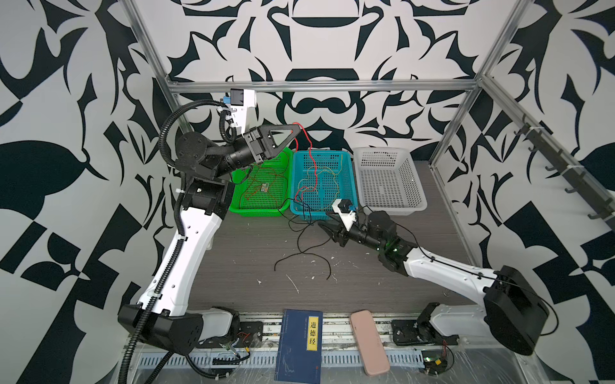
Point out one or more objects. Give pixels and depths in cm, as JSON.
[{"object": "pink case", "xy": [375, 361], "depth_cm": 69.3}, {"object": "blue book", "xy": [299, 360], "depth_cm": 69.8}, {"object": "small circuit board", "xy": [432, 360], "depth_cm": 72.0}, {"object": "white plastic basket", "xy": [389, 180], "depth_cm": 116.3}]
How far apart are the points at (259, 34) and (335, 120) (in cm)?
45.5
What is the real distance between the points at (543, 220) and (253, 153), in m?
0.833
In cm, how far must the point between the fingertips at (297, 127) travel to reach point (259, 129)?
7.8
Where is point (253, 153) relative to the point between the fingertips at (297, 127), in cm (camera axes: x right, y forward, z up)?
-8.1, -4.1, -5.8
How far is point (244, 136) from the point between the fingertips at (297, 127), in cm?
11.1
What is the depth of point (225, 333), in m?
0.636
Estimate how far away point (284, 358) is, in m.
0.701
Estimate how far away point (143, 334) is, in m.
0.420
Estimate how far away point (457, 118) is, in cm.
106.4
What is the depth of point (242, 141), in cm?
47.7
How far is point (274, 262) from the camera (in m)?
0.903
